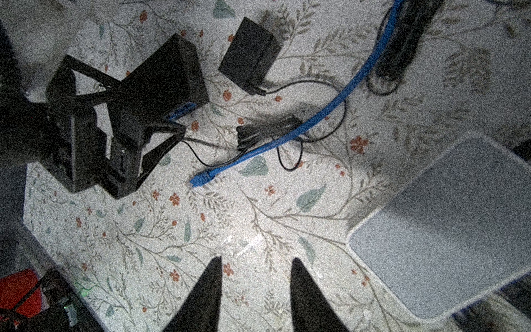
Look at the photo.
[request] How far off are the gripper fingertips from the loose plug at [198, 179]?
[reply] 5.2 inches
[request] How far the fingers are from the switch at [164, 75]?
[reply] 7.7 inches
